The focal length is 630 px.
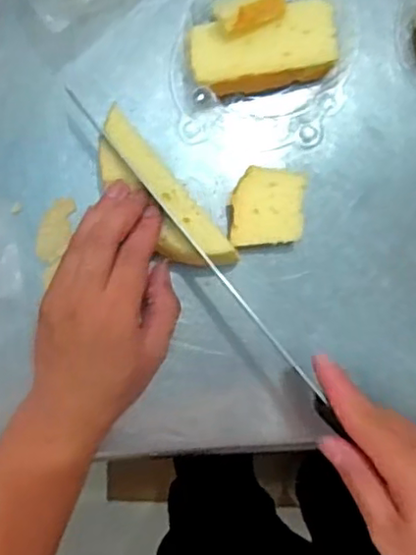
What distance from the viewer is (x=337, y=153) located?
0.437 meters

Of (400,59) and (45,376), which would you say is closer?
(45,376)

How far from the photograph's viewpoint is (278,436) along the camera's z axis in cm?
43.6

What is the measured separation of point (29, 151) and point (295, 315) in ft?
0.702

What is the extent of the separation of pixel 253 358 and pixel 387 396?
92 millimetres

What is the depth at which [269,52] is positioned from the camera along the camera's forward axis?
1.310 ft

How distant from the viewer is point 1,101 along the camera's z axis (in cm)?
43.1

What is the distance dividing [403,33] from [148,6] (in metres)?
0.173

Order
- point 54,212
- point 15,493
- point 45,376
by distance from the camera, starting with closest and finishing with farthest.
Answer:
point 15,493, point 45,376, point 54,212

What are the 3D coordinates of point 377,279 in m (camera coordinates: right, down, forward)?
(0.112, 0.001, 0.435)

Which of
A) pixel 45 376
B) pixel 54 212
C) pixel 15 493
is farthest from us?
pixel 54 212

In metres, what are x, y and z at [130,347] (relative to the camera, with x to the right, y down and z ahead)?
(-0.044, 0.039, 0.355)

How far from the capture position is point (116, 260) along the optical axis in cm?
35.9

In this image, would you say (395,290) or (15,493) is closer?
(15,493)

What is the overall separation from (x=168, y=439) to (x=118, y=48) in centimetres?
27.1

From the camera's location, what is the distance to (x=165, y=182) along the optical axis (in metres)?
0.389

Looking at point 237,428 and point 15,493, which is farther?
point 237,428

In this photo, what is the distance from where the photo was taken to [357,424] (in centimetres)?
34.3

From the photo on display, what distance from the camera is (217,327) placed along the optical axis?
1.433 ft

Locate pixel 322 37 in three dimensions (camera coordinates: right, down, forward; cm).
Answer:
(7.2, -15.1, 40.5)

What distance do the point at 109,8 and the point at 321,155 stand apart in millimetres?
176

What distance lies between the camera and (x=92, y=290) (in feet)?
1.160

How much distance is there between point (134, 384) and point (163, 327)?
1.51 inches
